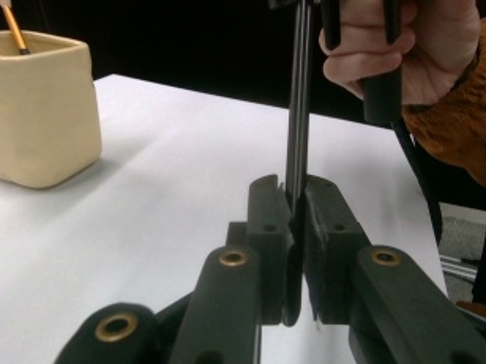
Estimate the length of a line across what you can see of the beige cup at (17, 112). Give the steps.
Physical size ≈ 13.5 cm
Endpoints: (7, 31), (27, 185)
Size in the image = sqrt((27 - 7)^2 + (185 - 31)^2) = 155 px
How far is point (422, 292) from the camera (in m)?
0.06
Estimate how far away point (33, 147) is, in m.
0.26
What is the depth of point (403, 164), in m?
0.42
